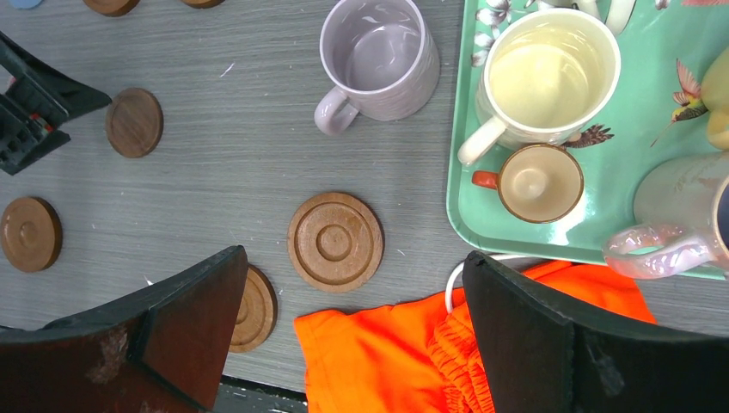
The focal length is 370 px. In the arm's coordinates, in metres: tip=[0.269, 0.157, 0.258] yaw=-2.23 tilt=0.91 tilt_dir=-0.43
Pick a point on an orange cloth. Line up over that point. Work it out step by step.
Orange cloth: at (393, 359)
Where the gripper would land: (423, 229)
Offset right in the image ≈ -0.030 m
Offset up in the image ≈ -0.133 m
Image right, in the arm's axes = (cos(yaw), sin(yaw)) = (cos(-2.23), sin(-2.23)) = (-0.612, -0.790)
Image up, in the arm's axes = (-sin(yaw), cos(yaw)) = (0.790, -0.612)
Move = offset right * image right + offset up * image up = -0.030 * (-0.612, -0.790) + (-0.133) * (0.790, -0.612) = (-0.087, 0.105) m
New position = tip + move = (0.269, 0.157) + (-0.087, 0.105) = (0.182, 0.262) m
Distance to move = sqrt((-0.087)^2 + 0.105^2) = 0.136 m
Lined up before the move (within 0.02 m)? 0.136 >= 0.02, so no
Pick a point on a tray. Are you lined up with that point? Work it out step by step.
Tray: at (679, 32)
Where the gripper would land: (423, 229)
Offset right in the image ≈ 0.221 m
Offset up in the image ≈ 0.171 m
Image right, in the arm's axes = (cos(yaw), sin(yaw)) = (cos(-2.23), sin(-2.23)) = (-0.612, -0.790)
Image up, in the arm's axes = (-sin(yaw), cos(yaw)) = (0.790, -0.612)
Move = offset right * image right + offset up * image up = 0.221 * (-0.612, -0.790) + 0.171 * (0.790, -0.612) = (0.000, -0.279) m
New position = tip + move = (0.269, 0.157) + (0.000, -0.279) = (0.269, -0.122) m
Distance to move = sqrt(0.000^2 + (-0.279)^2) = 0.279 m
Lined up (within 0.02 m)? 0.279 >= 0.02, so no
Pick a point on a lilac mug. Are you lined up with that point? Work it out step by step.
Lilac mug: at (381, 60)
Where the gripper would land: (423, 229)
Offset right in the image ≈ -0.041 m
Offset up in the image ≈ 0.177 m
Image right, in the arm's axes = (cos(yaw), sin(yaw)) = (cos(-2.23), sin(-2.23)) = (-0.612, -0.790)
Image up, in the arm's axes = (-sin(yaw), cos(yaw)) = (0.790, -0.612)
Move = offset right * image right + offset up * image up = -0.041 * (-0.612, -0.790) + 0.177 * (0.790, -0.612) = (0.165, -0.076) m
New position = tip + move = (0.269, 0.157) + (0.165, -0.076) = (0.434, 0.081) m
Distance to move = sqrt(0.165^2 + (-0.076)^2) = 0.182 m
Lined up (within 0.02 m)? 0.182 >= 0.02, so no
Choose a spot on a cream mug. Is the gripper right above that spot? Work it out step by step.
Cream mug: at (550, 75)
Where the gripper would land: (423, 229)
Offset right in the image ≈ 0.120 m
Offset up in the image ≈ 0.144 m
Image right, in the arm's axes = (cos(yaw), sin(yaw)) = (cos(-2.23), sin(-2.23)) = (-0.612, -0.790)
Image up, in the arm's axes = (-sin(yaw), cos(yaw)) = (0.790, -0.612)
Move = offset right * image right + offset up * image up = 0.120 * (-0.612, -0.790) + 0.144 * (0.790, -0.612) = (0.040, -0.183) m
New position = tip + move = (0.269, 0.157) + (0.040, -0.183) = (0.309, -0.026) m
Distance to move = sqrt(0.040^2 + (-0.183)^2) = 0.187 m
Lined up (within 0.02 m)? 0.187 >= 0.02, so no
